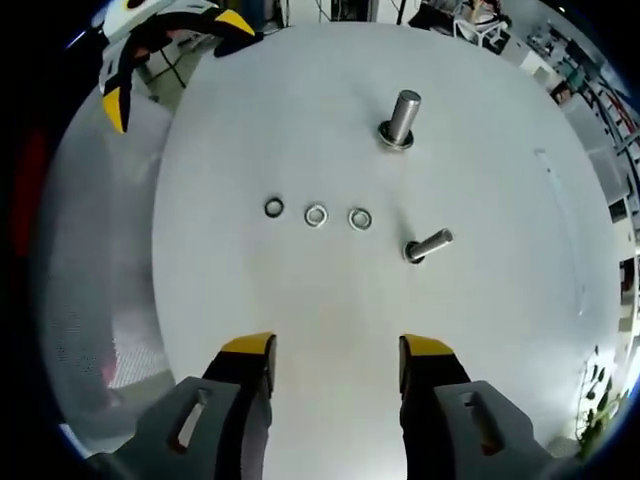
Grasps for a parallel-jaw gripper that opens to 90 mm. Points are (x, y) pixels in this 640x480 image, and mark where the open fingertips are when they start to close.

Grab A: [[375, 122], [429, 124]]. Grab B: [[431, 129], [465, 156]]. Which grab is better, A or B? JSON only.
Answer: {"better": "A", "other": "misses"}

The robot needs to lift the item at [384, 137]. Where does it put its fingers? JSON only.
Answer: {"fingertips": [[385, 99], [418, 145]]}

